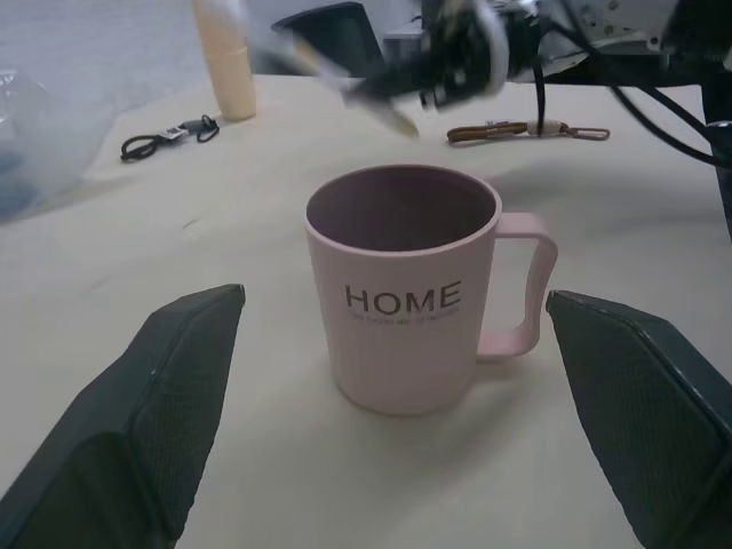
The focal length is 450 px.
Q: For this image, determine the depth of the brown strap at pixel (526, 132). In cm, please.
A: around 48.4 centimeters
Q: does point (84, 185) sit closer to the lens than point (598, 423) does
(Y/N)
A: N
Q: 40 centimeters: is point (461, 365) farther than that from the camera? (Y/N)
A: N
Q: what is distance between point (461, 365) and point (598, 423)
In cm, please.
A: around 11.7 centimeters
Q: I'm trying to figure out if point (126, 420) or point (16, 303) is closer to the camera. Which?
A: point (126, 420)
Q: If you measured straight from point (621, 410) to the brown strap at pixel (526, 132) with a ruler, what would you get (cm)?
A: around 46.6 centimeters
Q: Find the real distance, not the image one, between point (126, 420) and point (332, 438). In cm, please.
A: around 15.6 centimeters
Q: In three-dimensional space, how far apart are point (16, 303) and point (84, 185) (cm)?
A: around 22.5 centimeters
